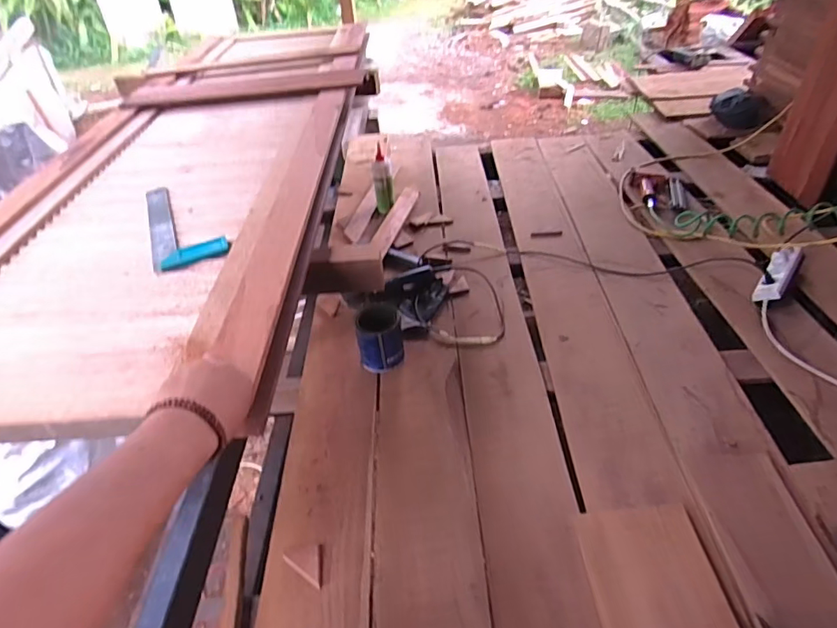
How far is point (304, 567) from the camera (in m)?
0.898
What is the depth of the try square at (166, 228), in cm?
86.0
